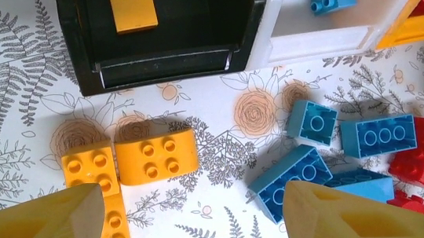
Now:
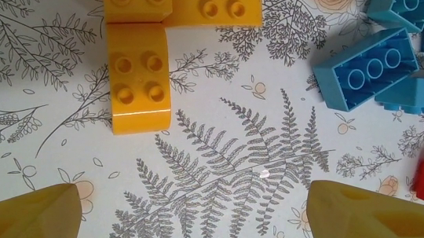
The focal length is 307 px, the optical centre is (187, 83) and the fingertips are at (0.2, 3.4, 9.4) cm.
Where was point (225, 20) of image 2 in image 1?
[165, 176]
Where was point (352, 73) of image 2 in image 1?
[276, 192]
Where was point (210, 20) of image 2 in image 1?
[153, 180]
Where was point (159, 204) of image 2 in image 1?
out of view
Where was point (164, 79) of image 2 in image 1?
[124, 230]
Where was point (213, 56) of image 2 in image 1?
[165, 194]
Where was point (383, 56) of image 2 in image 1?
[300, 172]
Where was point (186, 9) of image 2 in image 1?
[134, 175]
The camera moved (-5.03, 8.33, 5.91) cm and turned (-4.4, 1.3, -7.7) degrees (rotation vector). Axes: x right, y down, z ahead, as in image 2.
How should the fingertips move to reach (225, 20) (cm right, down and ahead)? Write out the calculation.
Same point in image 1: (165, 176)
Lens distortion: small
Corrected for the turn = (165, 176) rotated by (4.4, -1.3, 7.7) degrees = (148, 147)
Parallax in y = 147 - 20 = 127 px
Pixels from centre = 147 - 83 = 64 px
Depth = (focal length * move down - pixels from centre * move ahead) / parallax = (307 * 8.33 - 64 * 5.91) / 127 = (2557.31 - 378.24) / 127 = 2179.07 / 127 = 17.2 cm
Right of the camera = (x - centre x) * depth / focal length = (225 - 187) * 17.2 / 307 = 2.1 cm
Down from the camera = (y - centre y) * depth / focal length = (20 - 83) * 17.2 / 307 = -3.5 cm
From the fingertips = (right, down, depth) - fingertips = (2.1, -3.5, 17.2) - (0.2, 3.4, 9.4) = (1.9, -6.9, 7.8) cm
Between the fingers? no
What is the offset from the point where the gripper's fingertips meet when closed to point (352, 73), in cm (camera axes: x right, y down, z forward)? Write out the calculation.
Same point in image 1: (276, 192)
Lens distortion: small
Corrected for the turn = (276, 192) rotated by (4.4, -1.3, 7.7) degrees = (253, 176)
Parallax in y = 176 - 73 = 103 px
Pixels from centre = 176 - 83 = 93 px
Depth = (focal length * move down - pixels from centre * move ahead) / parallax = (307 * 8.33 - 93 * 5.91) / 103 = (2557.31 - 549.63) / 103 = 2007.68 / 103 = 19.5 cm
Right of the camera = (x - centre x) * depth / focal length = (352 - 187) * 19.5 / 307 = 10.5 cm
Down from the camera = (y - centre y) * depth / focal length = (73 - 83) * 19.5 / 307 = -0.6 cm
From the fingertips = (right, down, depth) - fingertips = (10.5, -0.6, 19.5) - (0.2, 3.4, 9.4) = (10.3, -4.0, 10.1) cm
Between the fingers? no
